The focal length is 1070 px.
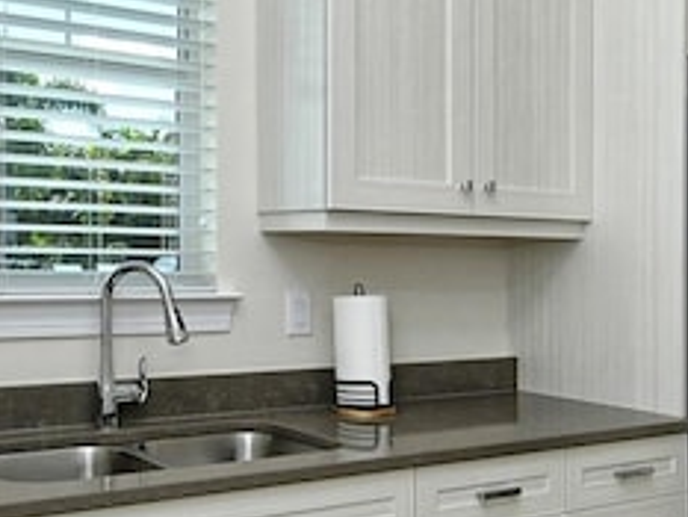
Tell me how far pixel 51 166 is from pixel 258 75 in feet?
1.96

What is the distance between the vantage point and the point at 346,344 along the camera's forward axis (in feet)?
8.85

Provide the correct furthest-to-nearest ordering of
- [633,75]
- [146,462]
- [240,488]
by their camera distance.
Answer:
1. [633,75]
2. [146,462]
3. [240,488]

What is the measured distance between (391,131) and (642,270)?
0.79 m

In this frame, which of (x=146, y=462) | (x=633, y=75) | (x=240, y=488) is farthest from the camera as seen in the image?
(x=633, y=75)

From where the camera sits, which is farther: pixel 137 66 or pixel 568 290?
pixel 568 290

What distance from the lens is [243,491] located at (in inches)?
76.9

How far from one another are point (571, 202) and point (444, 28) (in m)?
0.61

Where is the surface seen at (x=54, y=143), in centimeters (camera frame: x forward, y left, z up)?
(243, 67, 27)

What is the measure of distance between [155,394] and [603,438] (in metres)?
1.06

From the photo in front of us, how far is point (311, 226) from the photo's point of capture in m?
2.57

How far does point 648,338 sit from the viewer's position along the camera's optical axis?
2.85 meters

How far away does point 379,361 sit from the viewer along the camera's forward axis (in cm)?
269

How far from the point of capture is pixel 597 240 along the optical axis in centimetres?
300

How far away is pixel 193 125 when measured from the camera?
2.65 metres

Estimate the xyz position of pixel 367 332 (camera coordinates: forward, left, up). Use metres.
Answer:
(2.68, -0.05, -0.18)

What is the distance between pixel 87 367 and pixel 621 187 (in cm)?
148

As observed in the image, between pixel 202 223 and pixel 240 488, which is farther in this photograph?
pixel 202 223

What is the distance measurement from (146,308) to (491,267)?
46.3 inches

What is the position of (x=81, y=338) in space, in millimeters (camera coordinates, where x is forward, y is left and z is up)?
(2415, 608, -184)

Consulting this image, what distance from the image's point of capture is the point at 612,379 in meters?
2.95

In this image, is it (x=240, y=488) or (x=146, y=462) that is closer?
(x=240, y=488)

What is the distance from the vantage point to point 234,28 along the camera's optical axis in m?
2.70
